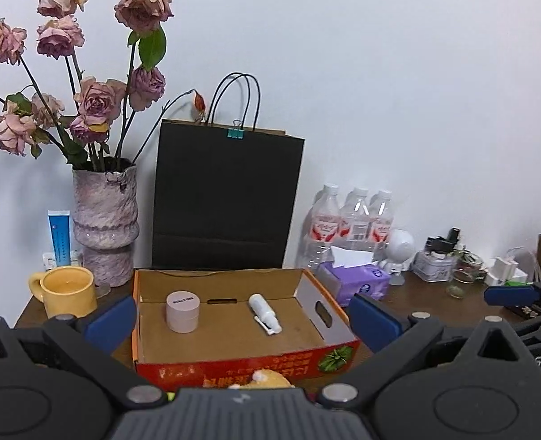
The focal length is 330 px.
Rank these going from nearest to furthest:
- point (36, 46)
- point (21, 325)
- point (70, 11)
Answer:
point (70, 11) < point (21, 325) < point (36, 46)

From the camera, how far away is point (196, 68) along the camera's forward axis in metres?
0.61

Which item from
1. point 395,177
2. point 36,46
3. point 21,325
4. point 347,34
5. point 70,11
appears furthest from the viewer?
point 395,177

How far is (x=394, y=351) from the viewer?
0.08m

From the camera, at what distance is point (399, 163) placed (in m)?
0.79

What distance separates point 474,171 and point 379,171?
35.2 cm

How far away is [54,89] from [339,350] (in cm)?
72.1

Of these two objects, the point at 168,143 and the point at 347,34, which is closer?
the point at 168,143

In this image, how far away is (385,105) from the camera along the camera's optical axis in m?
0.73

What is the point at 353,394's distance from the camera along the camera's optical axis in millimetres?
61

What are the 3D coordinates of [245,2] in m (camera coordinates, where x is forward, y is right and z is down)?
(0.579, -0.042, -0.443)

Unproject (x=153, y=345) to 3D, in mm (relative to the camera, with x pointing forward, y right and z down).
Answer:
(486, -184, 203)

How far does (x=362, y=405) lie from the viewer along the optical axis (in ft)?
0.19

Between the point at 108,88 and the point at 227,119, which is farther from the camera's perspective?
the point at 227,119

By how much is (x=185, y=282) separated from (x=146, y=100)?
329 mm

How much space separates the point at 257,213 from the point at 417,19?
24.64 inches

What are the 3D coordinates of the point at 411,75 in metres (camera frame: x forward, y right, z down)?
(0.715, 0.352, -0.349)

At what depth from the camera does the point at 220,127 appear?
21.93 inches

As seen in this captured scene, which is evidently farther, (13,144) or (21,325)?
(21,325)

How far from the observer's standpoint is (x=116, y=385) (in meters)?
0.06

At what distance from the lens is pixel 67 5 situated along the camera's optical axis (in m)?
0.33

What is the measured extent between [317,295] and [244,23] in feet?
1.83

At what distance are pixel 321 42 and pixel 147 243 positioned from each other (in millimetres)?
581
